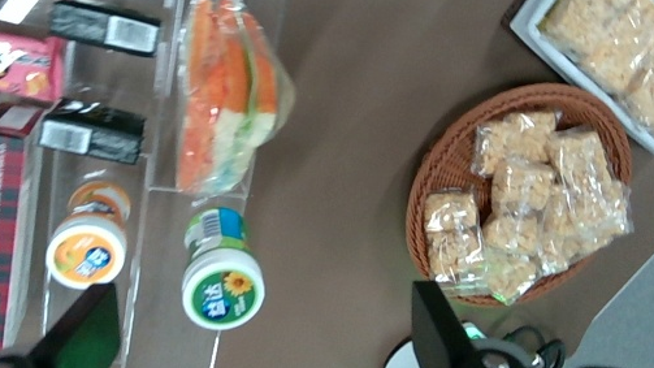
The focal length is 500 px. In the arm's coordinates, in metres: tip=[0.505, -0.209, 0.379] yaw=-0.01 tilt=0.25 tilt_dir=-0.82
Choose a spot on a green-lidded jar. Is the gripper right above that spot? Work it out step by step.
Green-lidded jar: pixel (222, 284)
Where the gripper would land: (240, 132)
Offset right in the picture ~ -0.017 m
Offset up in the picture ~ -0.110 m
Picture right, in the arm's axes = (cos(yaw), sin(yaw)) = (cos(-0.01), sin(-0.01)) = (1.000, -0.010)
Picture up, in the arm's axes = (-sin(yaw), cos(yaw)) = (0.010, 1.000)
Move = offset right * picture right + offset up * picture up = -0.017 * (1.000, -0.010) + (-0.110) * (0.010, 1.000) = (-0.018, -0.110) m
New position = tip + move = (0.505, -0.209) + (-0.018, -0.110) = (0.487, -0.319) m
Length of the move = sqrt((-0.018)**2 + (-0.110)**2) = 0.111 m
Lined up (within 0.02 m)? 0.111 >= 0.02, so no
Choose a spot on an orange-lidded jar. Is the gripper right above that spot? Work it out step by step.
Orange-lidded jar: pixel (86, 250)
Where the gripper would land: (240, 132)
Offset right in the picture ~ -0.116 m
Offset up in the picture ~ -0.108 m
Picture right, in the arm's axes = (cos(yaw), sin(yaw)) = (cos(-0.01), sin(-0.01)) = (1.000, -0.010)
Picture up, in the arm's axes = (-sin(yaw), cos(yaw)) = (0.010, 1.000)
Move = offset right * picture right + offset up * picture up = -0.116 * (1.000, -0.010) + (-0.108) * (0.010, 1.000) = (-0.117, -0.107) m
New position = tip + move = (0.505, -0.209) + (-0.117, -0.107) = (0.388, -0.316) m
Length of the move = sqrt((-0.117)**2 + (-0.107)**2) = 0.159 m
Lined up (within 0.02 m)? 0.159 >= 0.02, so no
